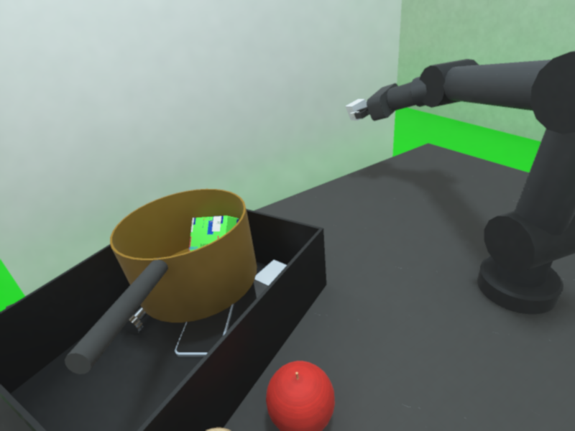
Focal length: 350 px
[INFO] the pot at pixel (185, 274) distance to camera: 0.46 metres
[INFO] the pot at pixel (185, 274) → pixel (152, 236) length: 0.18 metres
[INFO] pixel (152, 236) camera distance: 0.61 metres
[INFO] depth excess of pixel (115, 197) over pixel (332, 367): 0.35 metres
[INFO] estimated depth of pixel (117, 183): 0.82 metres
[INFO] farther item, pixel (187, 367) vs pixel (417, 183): pixel (417, 183)
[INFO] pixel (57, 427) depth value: 0.44 metres
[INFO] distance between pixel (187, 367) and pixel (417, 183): 0.69 metres
